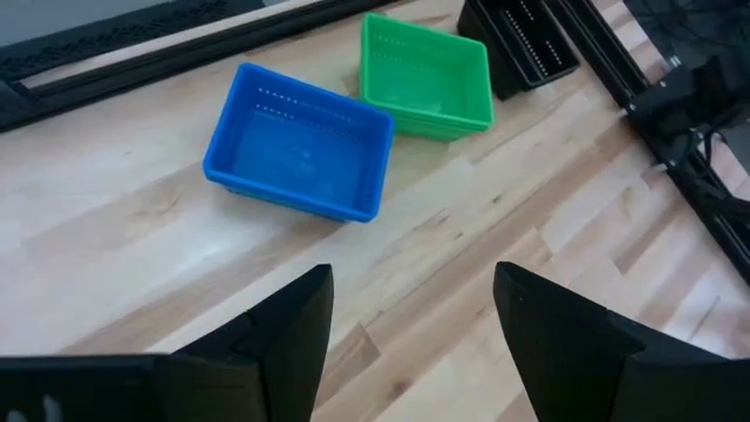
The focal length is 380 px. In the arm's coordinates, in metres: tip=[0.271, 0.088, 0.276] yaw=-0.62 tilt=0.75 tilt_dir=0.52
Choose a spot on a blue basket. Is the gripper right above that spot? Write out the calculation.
Blue basket: pixel (298, 158)
Where the gripper would land: (282, 322)
Gap right in the image: about 0.001 m
Gap up in the image: about 0.167 m
Image right, in the arm's axes = (cos(yaw), sin(yaw)) = (cos(-0.62), sin(-0.62)) = (0.814, -0.581)
Image up, in the arm's axes = (-sin(yaw), cos(yaw)) = (0.581, 0.814)
Move = gap right * image right + gap up * image up = 0.001 * (0.814, -0.581) + 0.167 * (0.581, 0.814) = (0.098, 0.135) m
Goal = tip + move = (0.271, 0.088) + (0.098, 0.135) = (0.369, 0.223) m
Length of the move = sqrt(0.098^2 + 0.135^2) = 0.167 m
Lined up (within 0.02 m)? 0.167 >= 0.02, so no
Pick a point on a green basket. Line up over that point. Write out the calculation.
Green basket: pixel (424, 72)
Where the gripper would land: (282, 322)
Gap right in the image: about 0.152 m
Gap up in the image: about 0.311 m
Image right, in the arm's axes = (cos(yaw), sin(yaw)) = (cos(-0.62), sin(-0.62)) = (0.814, -0.581)
Image up, in the arm's axes = (-sin(yaw), cos(yaw)) = (0.581, 0.814)
Move = gap right * image right + gap up * image up = 0.152 * (0.814, -0.581) + 0.311 * (0.581, 0.814) = (0.304, 0.165) m
Goal = tip + move = (0.271, 0.088) + (0.304, 0.165) = (0.575, 0.253) m
Length of the move = sqrt(0.304^2 + 0.165^2) = 0.346 m
Lined up before moving (within 0.02 m)? 0.346 >= 0.02, so no
